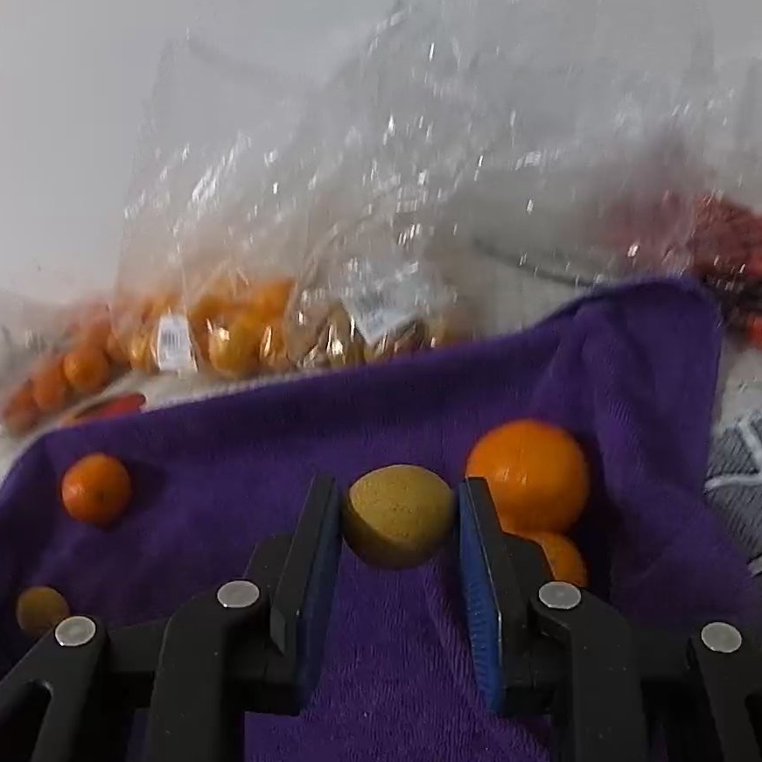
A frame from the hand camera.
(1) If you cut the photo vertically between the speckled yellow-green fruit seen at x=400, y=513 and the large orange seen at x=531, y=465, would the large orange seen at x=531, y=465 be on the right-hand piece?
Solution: yes
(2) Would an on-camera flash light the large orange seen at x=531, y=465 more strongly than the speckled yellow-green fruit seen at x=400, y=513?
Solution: no
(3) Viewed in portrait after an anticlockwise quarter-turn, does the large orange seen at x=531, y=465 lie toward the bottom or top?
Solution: top
